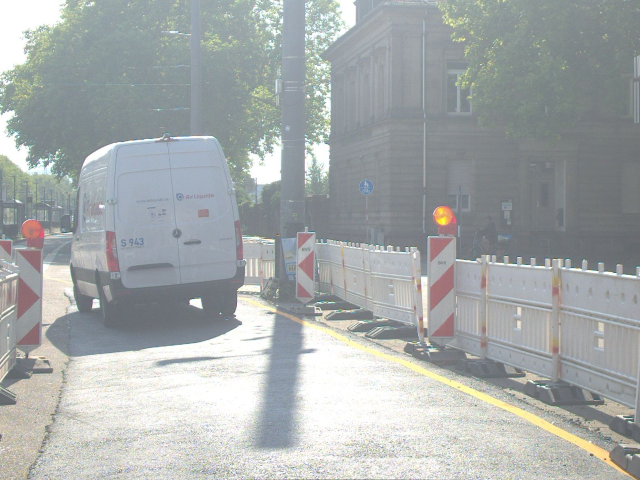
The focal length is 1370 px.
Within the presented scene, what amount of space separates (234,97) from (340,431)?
60.1 m

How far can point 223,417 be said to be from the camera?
32.3 ft

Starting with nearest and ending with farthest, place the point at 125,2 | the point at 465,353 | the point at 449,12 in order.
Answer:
1. the point at 465,353
2. the point at 449,12
3. the point at 125,2

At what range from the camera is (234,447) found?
8627mm

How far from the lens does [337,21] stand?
2892 inches

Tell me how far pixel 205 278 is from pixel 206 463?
1087cm

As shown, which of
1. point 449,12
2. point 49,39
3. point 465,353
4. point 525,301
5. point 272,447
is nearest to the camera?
point 272,447

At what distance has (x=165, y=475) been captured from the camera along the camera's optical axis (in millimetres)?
7938

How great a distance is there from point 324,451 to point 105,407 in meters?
3.66

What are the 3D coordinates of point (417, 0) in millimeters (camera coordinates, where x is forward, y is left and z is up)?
(54017, -3845, 9387)

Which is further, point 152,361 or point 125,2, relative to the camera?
point 125,2

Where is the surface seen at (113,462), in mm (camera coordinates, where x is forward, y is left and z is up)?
(8416, 1266, -1353)

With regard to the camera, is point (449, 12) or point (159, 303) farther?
point (449, 12)

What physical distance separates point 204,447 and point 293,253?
16698 mm

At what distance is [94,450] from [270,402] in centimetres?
192

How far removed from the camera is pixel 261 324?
18.8 meters

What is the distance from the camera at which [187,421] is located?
979cm

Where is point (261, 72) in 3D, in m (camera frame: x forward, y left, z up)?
(72.62, 3.13, 8.81)

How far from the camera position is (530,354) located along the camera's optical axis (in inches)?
476

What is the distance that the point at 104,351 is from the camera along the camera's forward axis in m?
16.5

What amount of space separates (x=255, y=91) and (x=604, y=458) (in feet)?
206

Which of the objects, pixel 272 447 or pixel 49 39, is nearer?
pixel 272 447

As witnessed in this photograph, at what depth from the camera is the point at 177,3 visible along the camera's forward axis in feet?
227
